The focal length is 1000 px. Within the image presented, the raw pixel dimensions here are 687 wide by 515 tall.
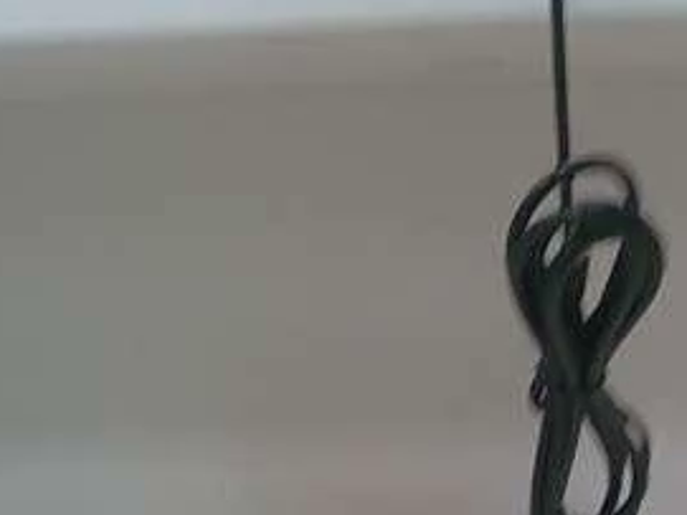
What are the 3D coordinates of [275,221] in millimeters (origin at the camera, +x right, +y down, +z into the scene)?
(-35, -18, 535)

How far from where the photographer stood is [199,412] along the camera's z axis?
1.803ft

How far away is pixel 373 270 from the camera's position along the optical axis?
1.747 feet

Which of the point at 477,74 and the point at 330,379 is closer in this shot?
the point at 477,74

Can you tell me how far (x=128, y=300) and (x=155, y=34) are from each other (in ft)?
0.879

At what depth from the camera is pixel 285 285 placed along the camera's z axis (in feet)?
1.764

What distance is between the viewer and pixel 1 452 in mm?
563

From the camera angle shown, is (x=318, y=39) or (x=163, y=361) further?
(x=163, y=361)

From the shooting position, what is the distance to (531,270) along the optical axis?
25.1 cm

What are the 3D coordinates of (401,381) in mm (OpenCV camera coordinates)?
(32, 68, 538)

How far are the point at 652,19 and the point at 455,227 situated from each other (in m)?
0.240

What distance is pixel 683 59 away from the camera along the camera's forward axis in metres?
0.414

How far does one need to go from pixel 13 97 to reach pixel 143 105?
0.066m

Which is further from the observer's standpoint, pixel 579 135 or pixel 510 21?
pixel 579 135

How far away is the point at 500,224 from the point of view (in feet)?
1.718

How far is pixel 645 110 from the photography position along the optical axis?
510 mm

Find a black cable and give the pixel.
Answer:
[574, 358]

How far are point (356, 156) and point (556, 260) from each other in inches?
11.38
